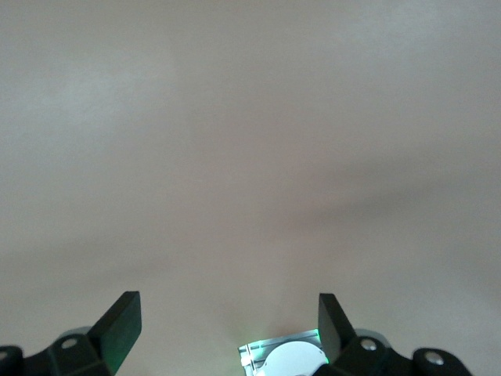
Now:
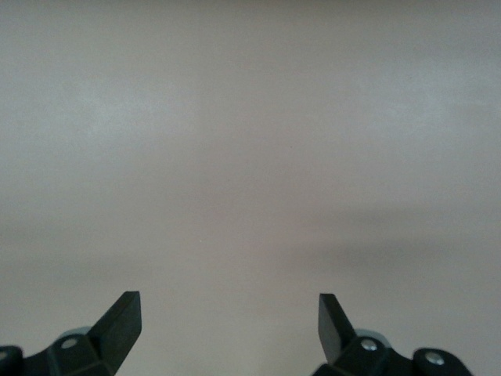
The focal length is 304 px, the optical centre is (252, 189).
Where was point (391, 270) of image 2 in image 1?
[390, 174]
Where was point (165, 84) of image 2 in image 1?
[126, 27]
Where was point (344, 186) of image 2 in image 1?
[329, 98]
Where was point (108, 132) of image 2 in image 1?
[82, 91]
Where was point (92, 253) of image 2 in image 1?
[98, 214]
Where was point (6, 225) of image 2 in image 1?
[10, 203]
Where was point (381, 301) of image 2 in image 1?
[384, 206]
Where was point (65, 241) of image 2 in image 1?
[69, 208]
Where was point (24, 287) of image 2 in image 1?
[44, 258]
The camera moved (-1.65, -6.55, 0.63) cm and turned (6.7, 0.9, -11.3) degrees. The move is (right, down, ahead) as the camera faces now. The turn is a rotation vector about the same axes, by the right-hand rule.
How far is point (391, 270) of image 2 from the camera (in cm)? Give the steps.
Same point in image 1: (390, 174)
Lens distortion: small
Corrected for the turn = (390, 174) rotated by (-6.7, -0.9, 11.3) degrees = (382, 236)
Parallax in y = 236 - 270 = -34 px
Pixels from centre = 236 - 189 = 47 px
Depth = (focal length × move down - pixels from centre × move ahead) / parallax = (304 × (-6.55) - 47 × 0.63) / (-34) = (-1991.2 - 29.61) / (-34) = -2020.81 / (-34) = 59.4 cm
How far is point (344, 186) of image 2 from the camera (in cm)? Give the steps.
Same point in image 1: (329, 98)
Lens distortion: small
Corrected for the turn = (329, 98) rotated by (-6.7, -0.9, 11.3) degrees = (335, 151)
Parallax in y = 151 - 186 = -35 px
Pixels from centre = 151 - 189 = -38 px
Depth = (focal length × move down - pixels from centre × move ahead) / parallax = (304 × (-6.55) - (-38) × 0.63) / (-35) = (-1991.2 - (-23.94)) / (-35) = -1967.26 / (-35) = 56.2 cm
